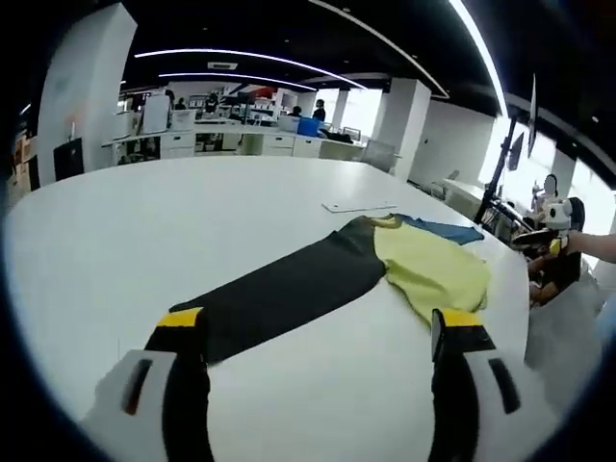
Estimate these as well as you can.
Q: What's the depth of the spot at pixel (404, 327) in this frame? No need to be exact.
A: 0.24 metres
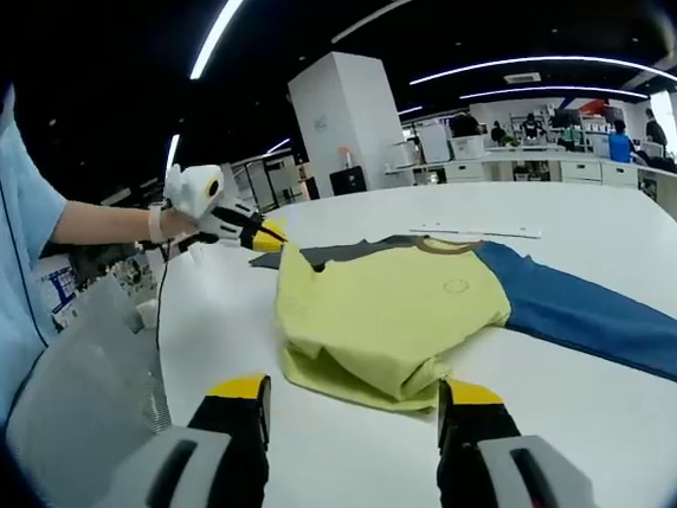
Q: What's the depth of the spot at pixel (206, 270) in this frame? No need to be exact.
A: 0.79 metres
